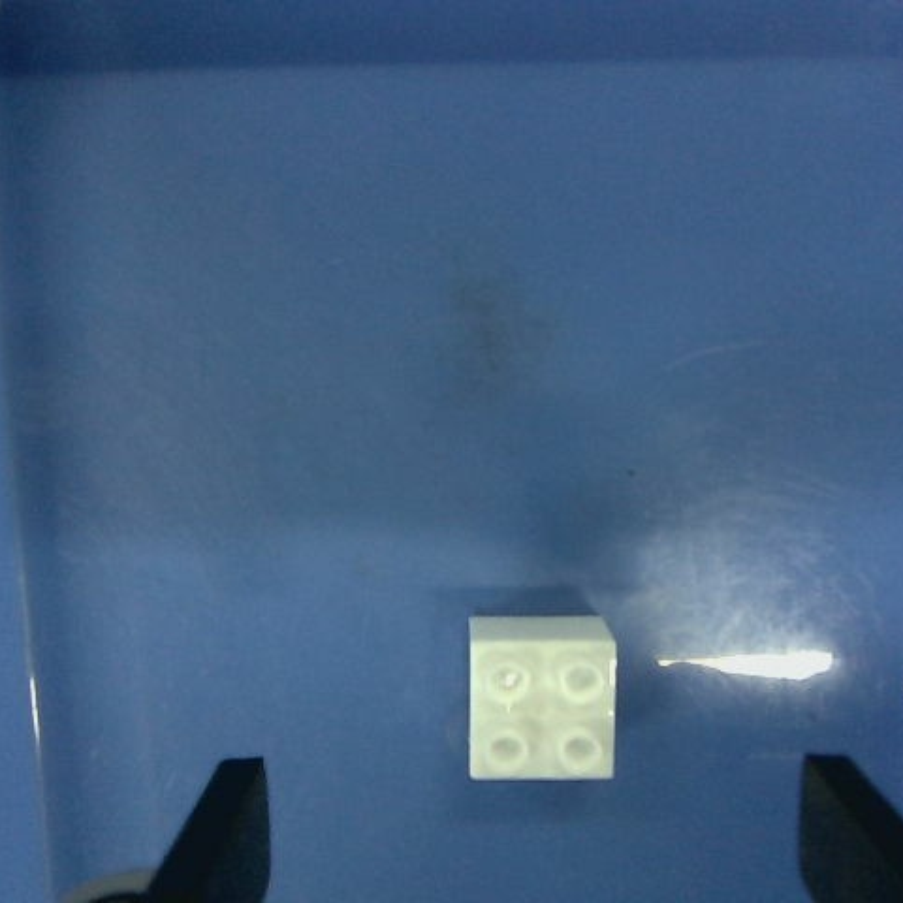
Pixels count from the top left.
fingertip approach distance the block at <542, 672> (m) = 0.04
